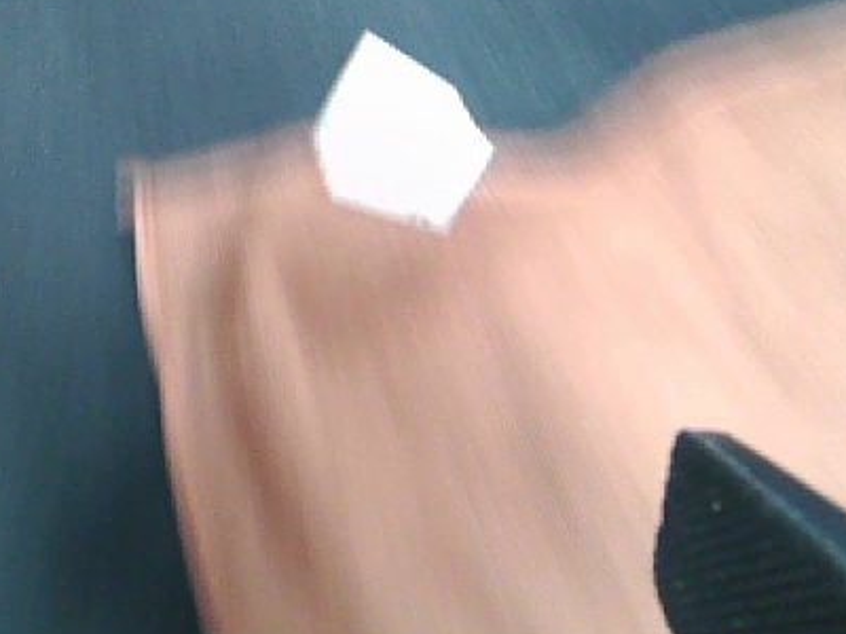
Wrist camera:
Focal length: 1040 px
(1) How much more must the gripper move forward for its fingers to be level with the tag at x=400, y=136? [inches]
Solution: Ignoring sideways offset, the tag at x=400, y=136 is ahead of the fingertips along the gripper's axis by 6.2 inches.
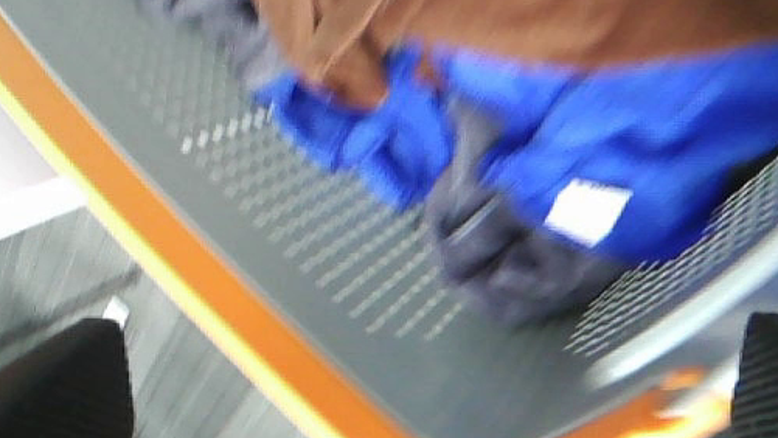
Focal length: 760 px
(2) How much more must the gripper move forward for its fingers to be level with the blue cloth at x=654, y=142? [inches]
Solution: Ignoring sideways offset, the blue cloth at x=654, y=142 is ahead of the fingertips along the gripper's axis by 8.1 inches.
